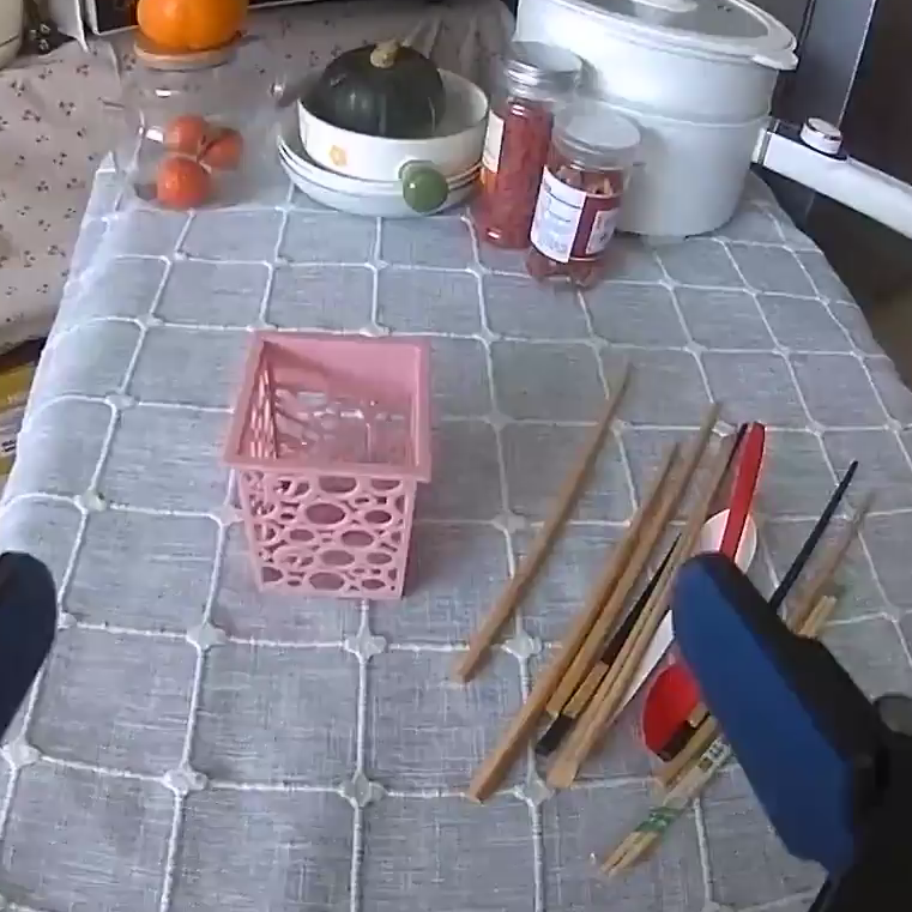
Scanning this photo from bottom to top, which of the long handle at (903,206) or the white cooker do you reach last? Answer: The white cooker.
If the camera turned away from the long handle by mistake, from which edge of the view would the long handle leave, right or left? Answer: Right.
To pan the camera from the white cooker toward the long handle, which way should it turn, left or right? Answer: Right.
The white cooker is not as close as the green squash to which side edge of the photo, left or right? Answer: Left.
